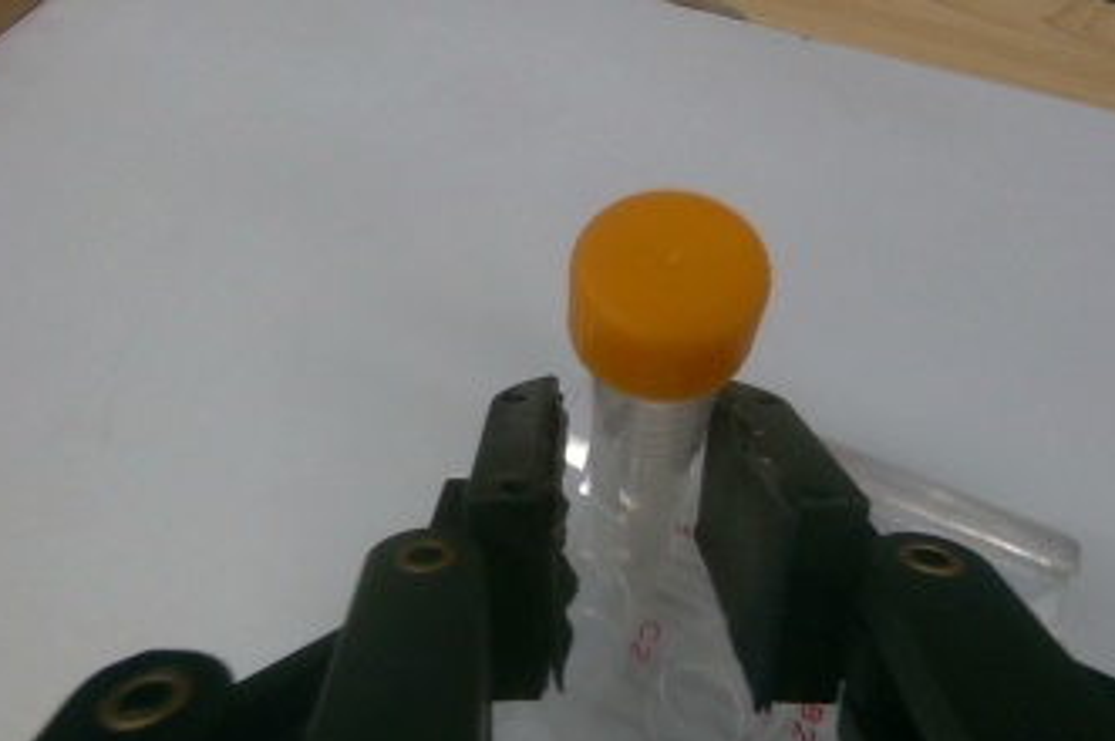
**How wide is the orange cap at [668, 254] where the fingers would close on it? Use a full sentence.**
The span of the orange cap at [668, 254] from edge to edge is 1.6 cm.

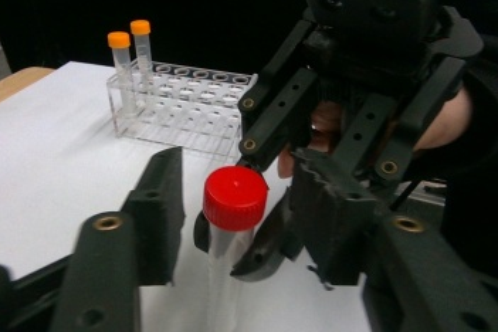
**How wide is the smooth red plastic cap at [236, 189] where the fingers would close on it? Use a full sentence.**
The span of the smooth red plastic cap at [236, 189] from edge to edge is 1.9 cm.

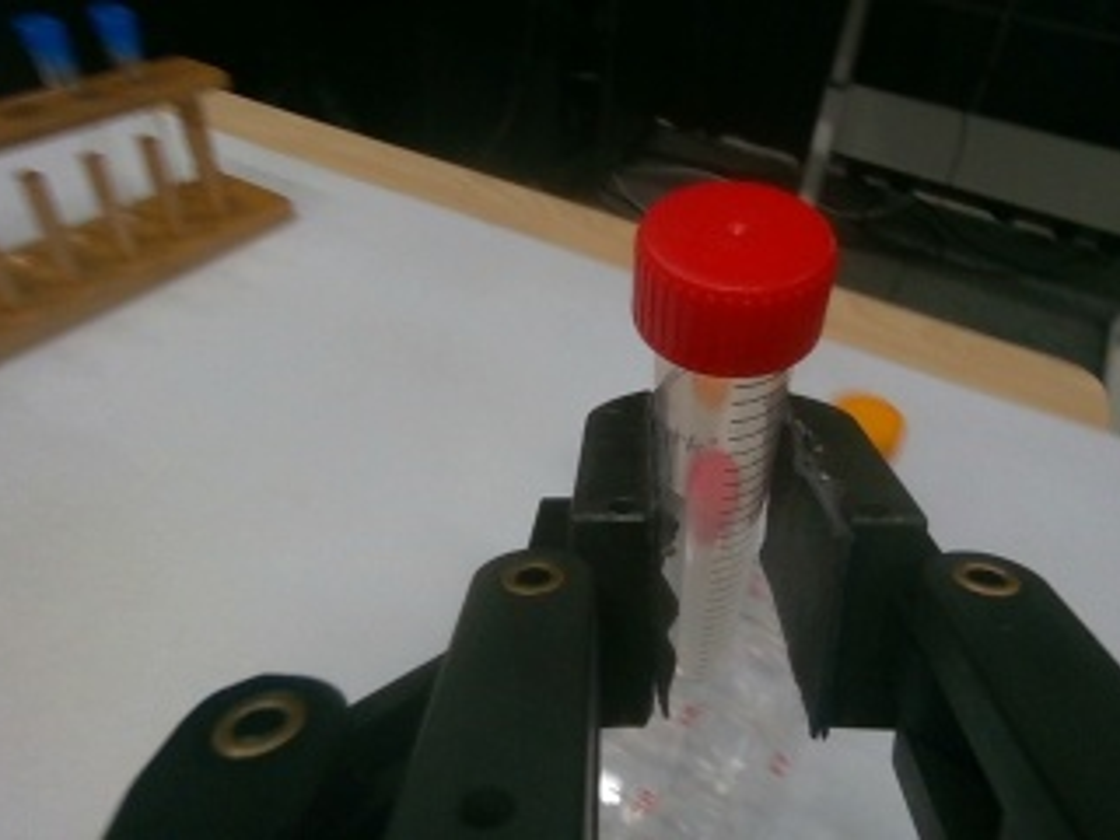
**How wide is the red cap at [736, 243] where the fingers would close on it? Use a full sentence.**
The span of the red cap at [736, 243] from edge to edge is 1.8 cm.

